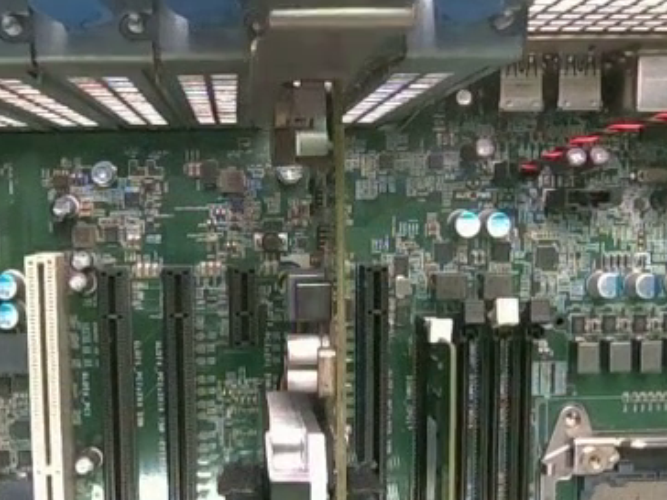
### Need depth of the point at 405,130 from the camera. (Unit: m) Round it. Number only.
0.23

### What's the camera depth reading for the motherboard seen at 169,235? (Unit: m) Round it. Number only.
0.23

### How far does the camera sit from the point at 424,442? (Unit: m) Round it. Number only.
0.24

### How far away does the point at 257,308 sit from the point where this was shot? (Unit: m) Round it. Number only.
0.23

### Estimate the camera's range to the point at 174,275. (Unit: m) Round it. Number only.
0.22

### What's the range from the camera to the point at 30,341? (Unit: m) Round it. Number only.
0.21

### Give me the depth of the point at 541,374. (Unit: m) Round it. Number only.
0.24

